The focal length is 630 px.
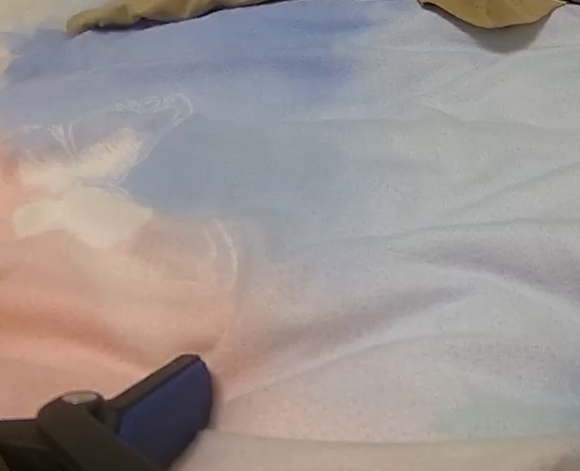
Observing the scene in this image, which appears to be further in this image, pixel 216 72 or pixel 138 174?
pixel 216 72

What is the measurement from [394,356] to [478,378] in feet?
0.058

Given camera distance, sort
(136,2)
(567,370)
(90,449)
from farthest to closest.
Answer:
(136,2) > (567,370) > (90,449)

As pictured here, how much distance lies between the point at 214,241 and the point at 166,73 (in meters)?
0.105

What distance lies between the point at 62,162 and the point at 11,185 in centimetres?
2.0

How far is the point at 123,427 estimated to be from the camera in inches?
3.77

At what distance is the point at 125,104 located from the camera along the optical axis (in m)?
0.221

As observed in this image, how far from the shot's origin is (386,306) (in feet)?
0.440

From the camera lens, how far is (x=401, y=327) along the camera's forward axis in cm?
13.1

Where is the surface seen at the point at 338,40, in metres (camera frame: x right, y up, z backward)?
(0.017, 0.076, -0.237)

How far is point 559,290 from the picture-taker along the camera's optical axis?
129 mm

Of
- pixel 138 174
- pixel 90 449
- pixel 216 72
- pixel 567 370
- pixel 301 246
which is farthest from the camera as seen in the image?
pixel 216 72

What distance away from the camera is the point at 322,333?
0.134 metres

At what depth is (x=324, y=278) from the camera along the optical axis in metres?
0.141

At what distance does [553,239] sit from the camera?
136 mm

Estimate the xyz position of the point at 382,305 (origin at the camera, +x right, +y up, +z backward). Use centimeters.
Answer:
(2.0, -1.5, -13.4)

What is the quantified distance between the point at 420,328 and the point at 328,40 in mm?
145

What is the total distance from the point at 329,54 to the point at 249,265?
0.111 metres

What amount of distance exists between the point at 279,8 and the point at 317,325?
18.3 centimetres

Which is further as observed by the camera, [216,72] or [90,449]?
[216,72]

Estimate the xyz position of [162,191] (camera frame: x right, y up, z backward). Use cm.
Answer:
(-3.6, 1.2, -17.6)

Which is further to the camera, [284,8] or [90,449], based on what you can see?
[284,8]

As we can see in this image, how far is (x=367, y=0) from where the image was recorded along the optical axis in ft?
0.870
